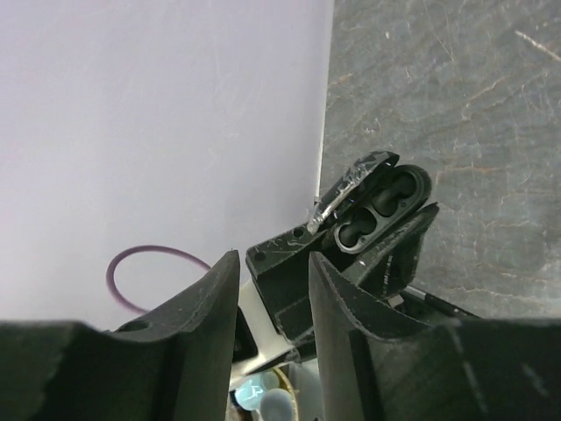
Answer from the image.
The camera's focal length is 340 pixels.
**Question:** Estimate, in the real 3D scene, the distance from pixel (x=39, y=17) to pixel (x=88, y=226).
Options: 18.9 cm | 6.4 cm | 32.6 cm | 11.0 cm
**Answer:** 32.6 cm

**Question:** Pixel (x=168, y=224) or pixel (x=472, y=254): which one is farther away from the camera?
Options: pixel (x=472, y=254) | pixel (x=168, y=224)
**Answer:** pixel (x=168, y=224)

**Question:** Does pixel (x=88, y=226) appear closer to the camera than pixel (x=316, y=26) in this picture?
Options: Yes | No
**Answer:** Yes

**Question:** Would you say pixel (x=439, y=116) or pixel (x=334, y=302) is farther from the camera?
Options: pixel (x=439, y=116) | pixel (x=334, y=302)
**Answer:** pixel (x=439, y=116)

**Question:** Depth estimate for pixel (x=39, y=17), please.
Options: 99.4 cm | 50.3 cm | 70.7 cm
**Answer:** 50.3 cm

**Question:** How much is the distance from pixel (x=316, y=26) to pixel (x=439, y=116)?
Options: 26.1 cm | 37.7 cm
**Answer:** 37.7 cm

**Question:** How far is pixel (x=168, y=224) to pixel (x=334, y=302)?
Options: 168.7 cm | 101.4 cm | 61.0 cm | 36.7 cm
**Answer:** 61.0 cm

